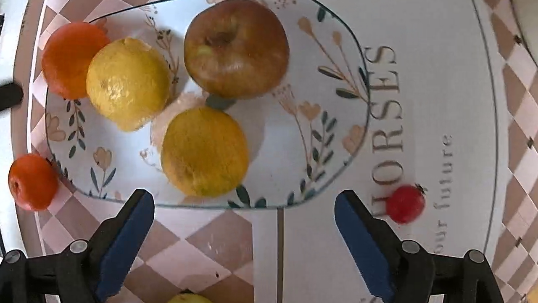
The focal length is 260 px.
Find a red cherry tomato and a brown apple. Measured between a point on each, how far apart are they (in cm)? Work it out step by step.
Red cherry tomato: at (404, 205), depth ~ 15.7 cm
Brown apple: at (236, 48), depth ~ 13.7 cm
Gap in the image plane ~ 15.9 cm
Depth gap = 15.7 - 13.7 = 2.0 cm
Distance = sqrt(gap in the image plane**2 + depth gap**2) = sqrt(15.9**2 + 2.0**2) = 16.0 cm
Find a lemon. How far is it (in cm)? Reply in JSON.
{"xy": [127, 77], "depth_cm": 14.6}
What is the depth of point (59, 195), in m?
0.224
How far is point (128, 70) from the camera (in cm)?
14.5
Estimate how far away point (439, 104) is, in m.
0.176
